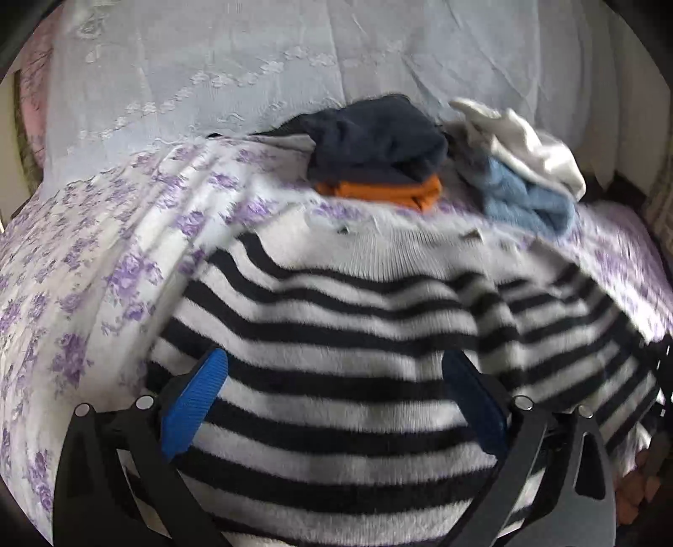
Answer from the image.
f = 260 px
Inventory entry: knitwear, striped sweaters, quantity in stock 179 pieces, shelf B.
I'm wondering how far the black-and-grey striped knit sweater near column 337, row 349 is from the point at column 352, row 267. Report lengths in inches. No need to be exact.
3
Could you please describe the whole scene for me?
Several pieces of clothing are on a surface covered with a white and purple floral cloth, with a pale, decorated fabric behind them. A striped knit top lies in front, and two small piles of clothes in dark, orange, light-blue and white tones sit further back. Two gripper fingers with blue pads reach in from the bottom of the view.
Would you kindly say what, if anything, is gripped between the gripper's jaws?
The jaws are open and do not appear to be gripping anything.
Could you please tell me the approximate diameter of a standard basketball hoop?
About 46 cm (18 inches)
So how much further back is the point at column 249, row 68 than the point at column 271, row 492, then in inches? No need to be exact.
13
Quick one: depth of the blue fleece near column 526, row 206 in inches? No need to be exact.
11
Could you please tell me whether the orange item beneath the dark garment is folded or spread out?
The orange item appears to be folded.
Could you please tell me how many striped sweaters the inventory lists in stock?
179 pieces
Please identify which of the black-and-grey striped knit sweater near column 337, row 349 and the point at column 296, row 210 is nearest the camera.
black-and-grey striped knit sweater near column 337, row 349
